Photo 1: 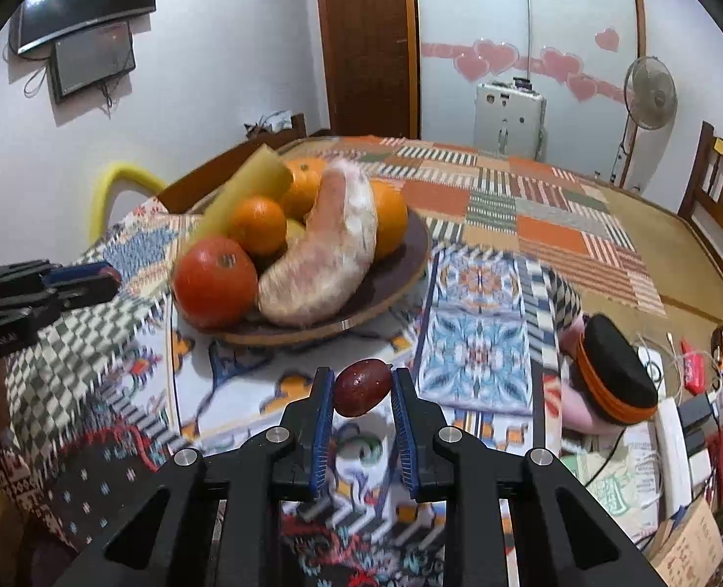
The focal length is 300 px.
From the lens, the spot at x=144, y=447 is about 4.7 inches away.
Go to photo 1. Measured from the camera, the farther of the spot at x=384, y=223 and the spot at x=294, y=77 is the spot at x=294, y=77.
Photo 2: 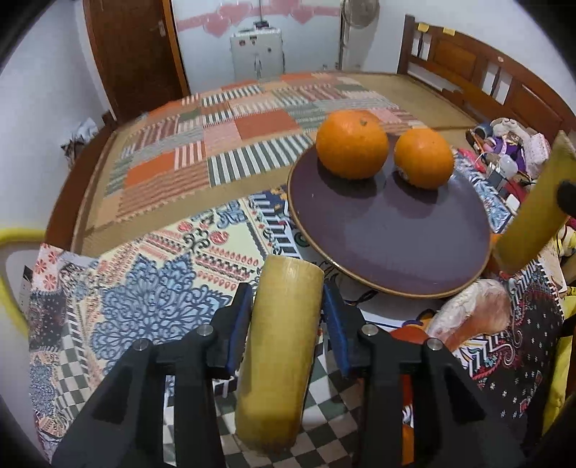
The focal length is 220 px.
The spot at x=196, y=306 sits 5.9 inches from the camera.
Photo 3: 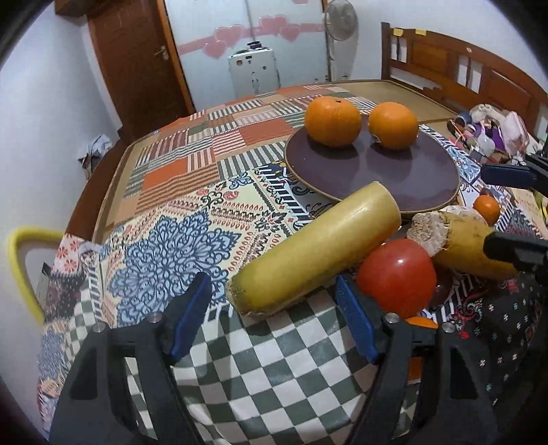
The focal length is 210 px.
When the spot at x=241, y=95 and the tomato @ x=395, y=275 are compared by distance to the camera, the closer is the tomato @ x=395, y=275.
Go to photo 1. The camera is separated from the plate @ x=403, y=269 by 7.5 inches.
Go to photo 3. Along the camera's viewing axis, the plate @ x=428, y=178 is 6.9 inches out.
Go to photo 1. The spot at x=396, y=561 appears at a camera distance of 3.4 inches.
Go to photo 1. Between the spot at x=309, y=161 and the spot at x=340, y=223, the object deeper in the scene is the spot at x=309, y=161.
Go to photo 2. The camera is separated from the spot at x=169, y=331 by 5.4 inches.
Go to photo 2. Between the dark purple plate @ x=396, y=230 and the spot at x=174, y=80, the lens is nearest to the dark purple plate @ x=396, y=230.
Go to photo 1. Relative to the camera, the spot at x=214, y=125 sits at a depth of 56.4 inches.
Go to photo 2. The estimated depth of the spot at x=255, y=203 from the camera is 8.1 inches.
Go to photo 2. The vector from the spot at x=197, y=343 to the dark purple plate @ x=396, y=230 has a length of 6.4 inches.
